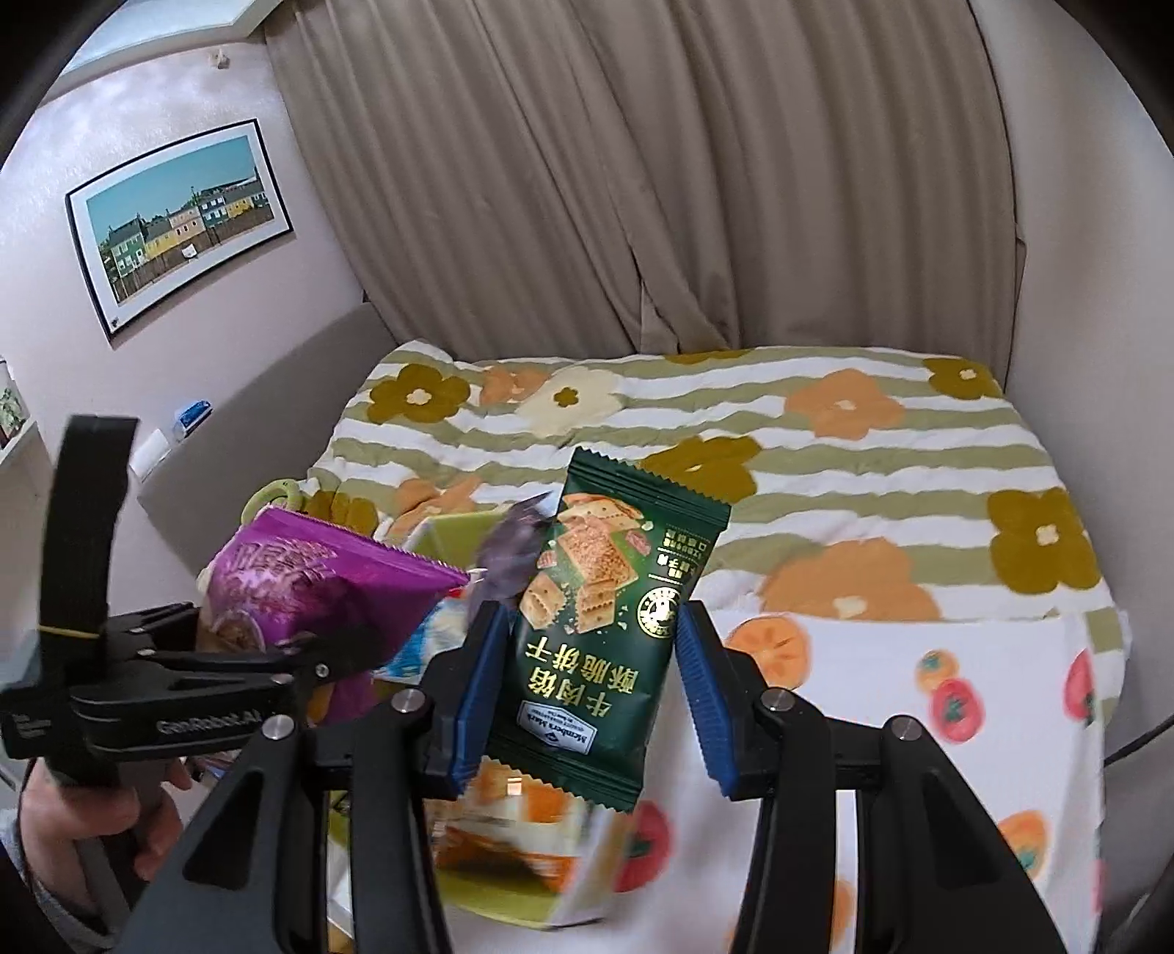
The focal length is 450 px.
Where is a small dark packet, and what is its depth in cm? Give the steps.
Position in the image: (629, 541)
Endpoints: (519, 603), (671, 652)
Apparent size = √((671 - 519)² + (652 - 603)²) = 160 px
Actual size ≈ 4.2 cm
Distance from the camera = focal length · actual size / apparent size = 450 · 4.2 / 160 = 11.8 cm
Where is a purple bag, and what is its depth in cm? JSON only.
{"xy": [291, 574], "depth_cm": 13.7}
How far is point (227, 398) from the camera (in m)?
1.006
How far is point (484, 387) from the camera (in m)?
1.343
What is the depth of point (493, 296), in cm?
143.6
